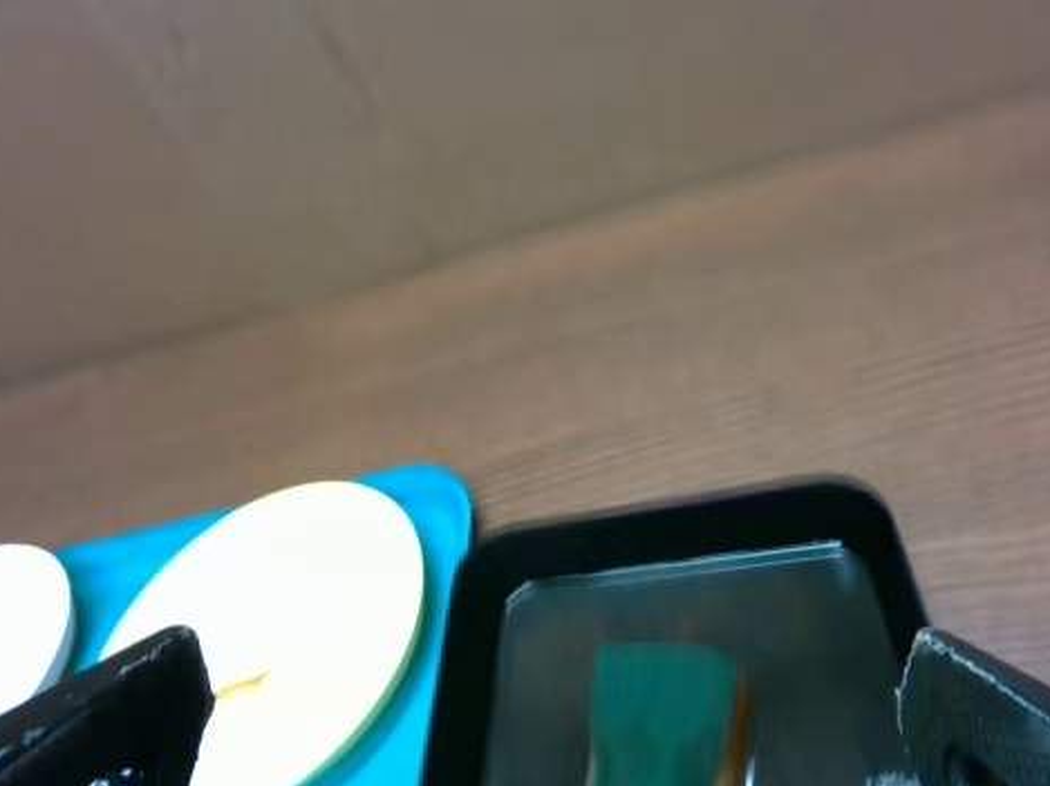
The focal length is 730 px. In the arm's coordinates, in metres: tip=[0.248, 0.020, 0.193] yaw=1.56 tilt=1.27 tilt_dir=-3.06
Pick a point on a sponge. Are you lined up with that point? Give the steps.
Sponge: at (670, 719)
Going straight down, the gripper lands: below the picture
Gap right in the picture ~ -0.011 m
Gap up in the picture ~ 0.069 m
Picture right, in the arm's axes = (cos(yaw), sin(yaw)) = (cos(1.56), sin(1.56)) = (0.011, 1.000)
Picture up, in the arm's axes = (-sin(yaw), cos(yaw)) = (-1.000, 0.011)
Move = gap right * picture right + gap up * picture up = -0.011 * (0.011, 1.000) + 0.069 * (-1.000, 0.011) = (-0.069, -0.010) m
New position = tip + move = (0.248, 0.020) + (-0.069, -0.010) = (0.179, 0.010) m
Distance to move = sqrt((-0.069)**2 + (-0.010)**2) = 0.070 m
Lined up (within 0.02 m)? 0.070 >= 0.02, so no
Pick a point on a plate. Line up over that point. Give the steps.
Plate: at (292, 585)
Going straight down, the gripper lands: below the picture
Gap right in the picture ~ -0.215 m
Gap up in the picture ~ 0.182 m
Picture right, in the arm's axes = (cos(yaw), sin(yaw)) = (cos(1.56), sin(1.56)) = (0.011, 1.000)
Picture up, in the arm's axes = (-sin(yaw), cos(yaw)) = (-1.000, 0.011)
Move = gap right * picture right + gap up * picture up = -0.215 * (0.011, 1.000) + 0.182 * (-1.000, 0.011) = (-0.184, -0.213) m
New position = tip + move = (0.248, 0.020) + (-0.184, -0.213) = (0.064, -0.193) m
Distance to move = sqrt((-0.184)**2 + (-0.213)**2) = 0.281 m
Lined up already (within 0.02 m)? 0.281 >= 0.02, so no
